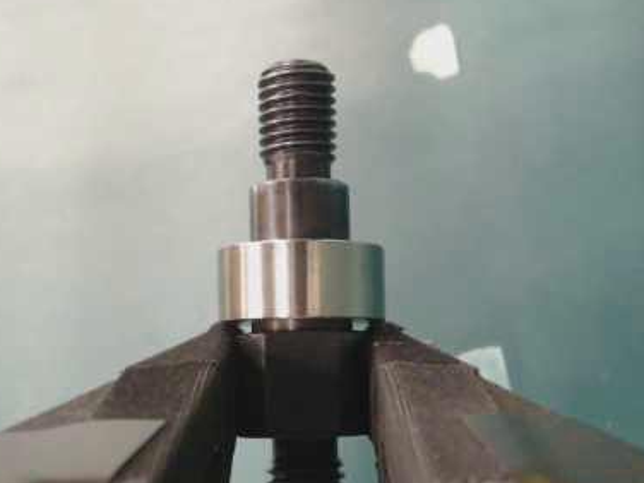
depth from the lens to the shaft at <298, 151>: 0.163 m.
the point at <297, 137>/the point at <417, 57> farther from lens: The point at <417, 57>.
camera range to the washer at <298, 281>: 0.156 m.
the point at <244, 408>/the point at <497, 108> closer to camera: The point at <244, 408>.
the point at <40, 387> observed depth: 0.250 m.
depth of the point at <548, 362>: 0.236 m.
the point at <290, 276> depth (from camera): 0.157 m.
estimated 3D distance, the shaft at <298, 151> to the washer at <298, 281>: 0.020 m.
